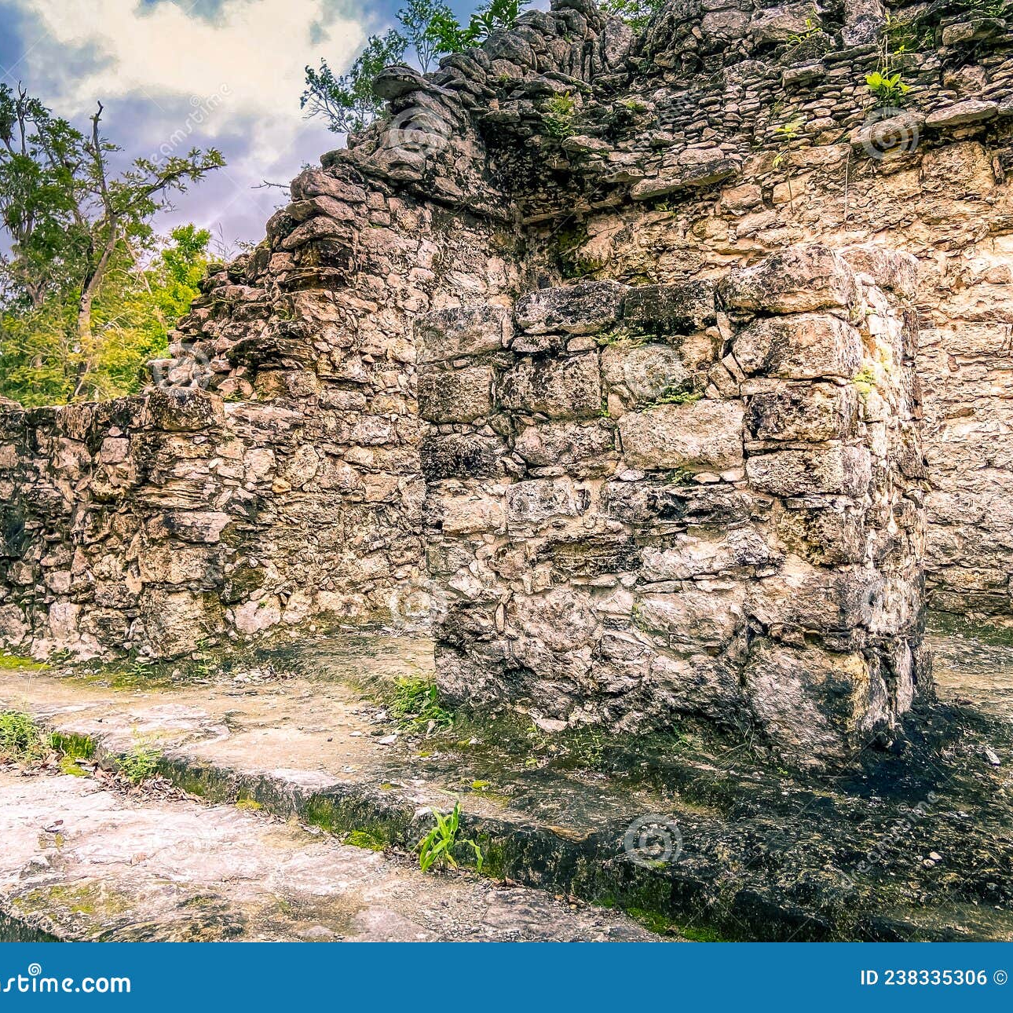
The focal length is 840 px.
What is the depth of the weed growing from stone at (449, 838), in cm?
251.8
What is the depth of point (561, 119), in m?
6.316
